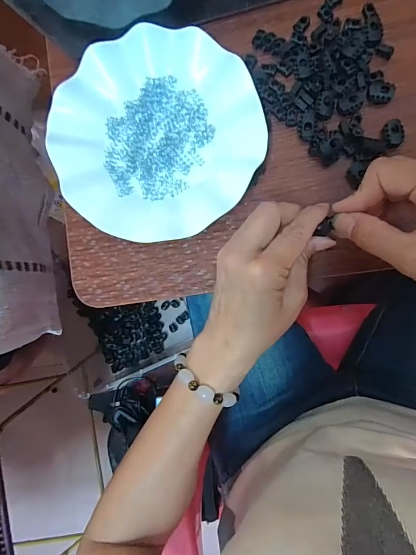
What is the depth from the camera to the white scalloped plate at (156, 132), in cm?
30.5
